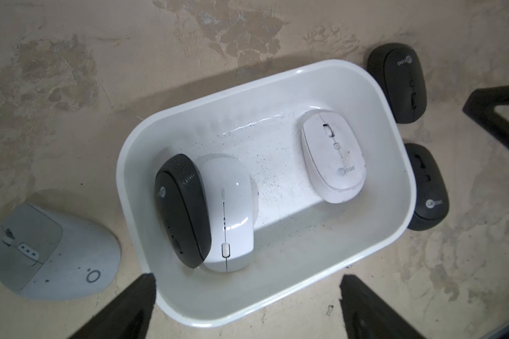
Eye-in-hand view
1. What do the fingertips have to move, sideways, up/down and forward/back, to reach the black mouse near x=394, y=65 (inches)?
6.8 inches right, 3.3 inches up and 8.0 inches forward
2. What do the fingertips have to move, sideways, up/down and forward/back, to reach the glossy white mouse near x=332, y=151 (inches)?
3.5 inches right, 0.3 inches up and 5.5 inches forward
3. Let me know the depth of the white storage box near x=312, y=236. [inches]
9.0 inches
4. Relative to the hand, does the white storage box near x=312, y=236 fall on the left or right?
right
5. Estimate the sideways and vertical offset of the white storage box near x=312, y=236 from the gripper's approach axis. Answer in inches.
2.8 inches right and 3.0 inches down
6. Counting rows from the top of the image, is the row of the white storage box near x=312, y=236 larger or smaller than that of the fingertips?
smaller
